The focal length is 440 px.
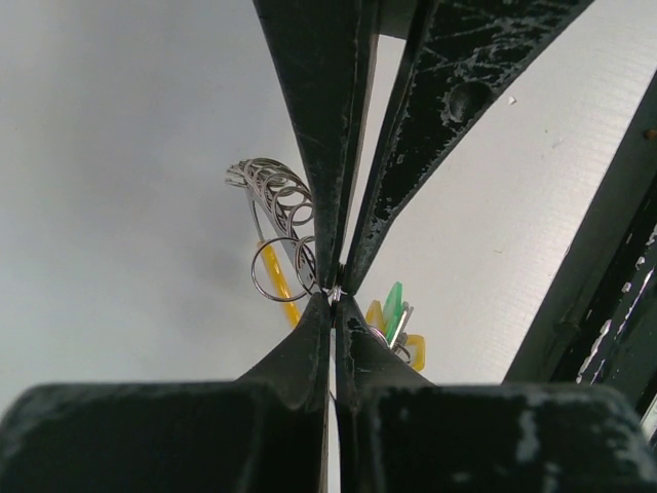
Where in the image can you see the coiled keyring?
[276,200]

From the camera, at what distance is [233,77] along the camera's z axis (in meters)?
0.307

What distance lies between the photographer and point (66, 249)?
35.2 centimetres

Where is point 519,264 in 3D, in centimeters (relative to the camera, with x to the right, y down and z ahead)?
(12.6, 1.2, 28.7)

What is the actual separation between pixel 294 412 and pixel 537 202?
277mm

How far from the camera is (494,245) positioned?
0.289 m

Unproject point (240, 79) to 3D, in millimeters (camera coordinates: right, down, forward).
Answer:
(-60, -115, 307)

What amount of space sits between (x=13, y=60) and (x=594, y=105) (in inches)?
16.16

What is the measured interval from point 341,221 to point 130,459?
0.090 metres

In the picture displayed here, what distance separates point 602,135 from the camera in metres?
0.267

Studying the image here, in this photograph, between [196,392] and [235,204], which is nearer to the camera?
[196,392]

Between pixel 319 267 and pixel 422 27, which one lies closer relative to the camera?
pixel 422 27

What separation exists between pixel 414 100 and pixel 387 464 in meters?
0.068

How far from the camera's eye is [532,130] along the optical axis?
275 millimetres

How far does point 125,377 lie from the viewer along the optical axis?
1.175 ft

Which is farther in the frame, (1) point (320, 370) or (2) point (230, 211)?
(2) point (230, 211)

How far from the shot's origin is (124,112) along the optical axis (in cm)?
32.7

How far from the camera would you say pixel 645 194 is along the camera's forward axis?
275 mm
